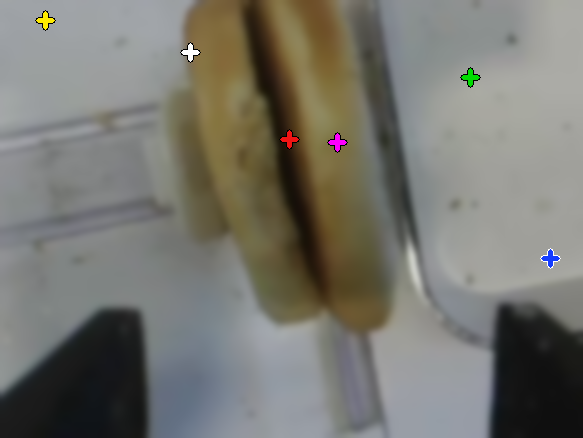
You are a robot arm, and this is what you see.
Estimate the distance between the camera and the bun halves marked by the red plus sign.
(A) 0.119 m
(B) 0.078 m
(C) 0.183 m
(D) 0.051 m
(C)

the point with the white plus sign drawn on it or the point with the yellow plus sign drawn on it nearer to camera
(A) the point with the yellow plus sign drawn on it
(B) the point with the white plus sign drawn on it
(B)

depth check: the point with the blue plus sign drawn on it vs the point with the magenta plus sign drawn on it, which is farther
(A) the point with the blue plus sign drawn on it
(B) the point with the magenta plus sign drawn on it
(A)

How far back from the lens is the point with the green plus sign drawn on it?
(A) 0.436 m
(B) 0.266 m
(B)

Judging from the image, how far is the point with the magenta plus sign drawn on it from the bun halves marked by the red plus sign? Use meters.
0.018 m.

